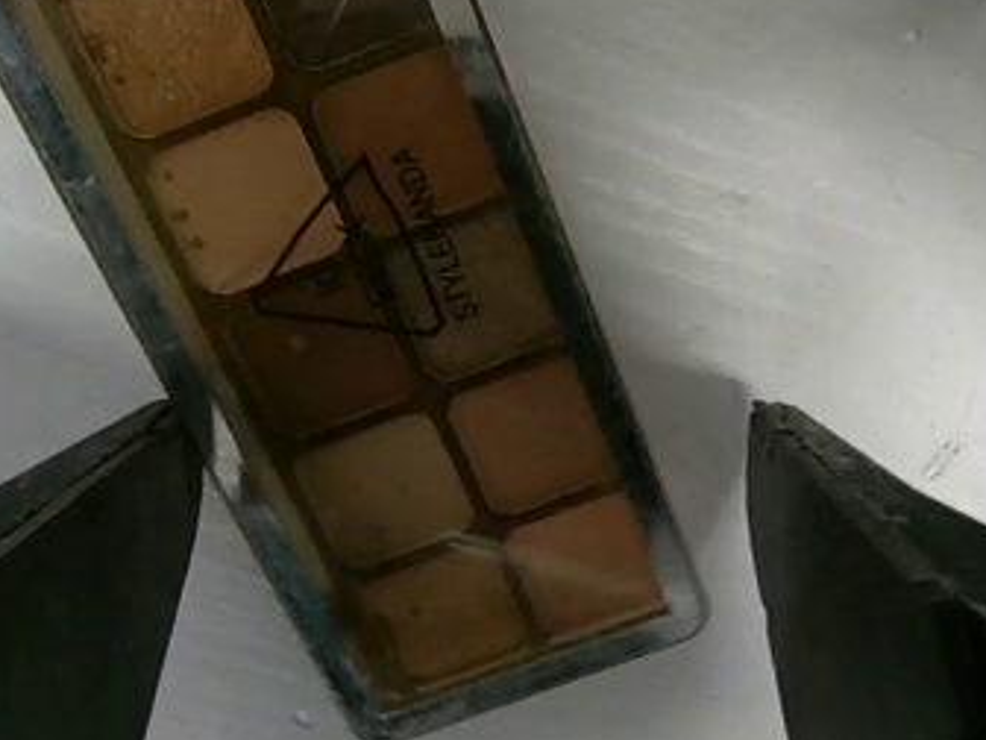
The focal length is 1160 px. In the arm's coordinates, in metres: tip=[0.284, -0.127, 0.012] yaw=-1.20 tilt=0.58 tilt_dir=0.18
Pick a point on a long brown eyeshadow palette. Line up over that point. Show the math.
Long brown eyeshadow palette: pixel (297, 168)
Going straight down, the gripper lands at: (467, 428)
Gap right in the image: about -0.019 m
Gap up in the image: about 0.035 m
Image right, in the arm's axes = (cos(yaw), sin(yaw)) = (cos(-1.20), sin(-1.20)) = (0.362, -0.932)
Image up, in the arm's axes = (-sin(yaw), cos(yaw)) = (0.932, 0.362)
Move = gap right * image right + gap up * image up = -0.019 * (0.362, -0.932) + 0.035 * (0.932, 0.362) = (0.026, 0.030) m
Goal = tip + move = (0.284, -0.127) + (0.026, 0.030) = (0.310, -0.097) m
Distance to move = sqrt(0.026^2 + 0.030^2) = 0.040 m
Lined up before moving (within 0.02 m)? 0.040 >= 0.02, so no
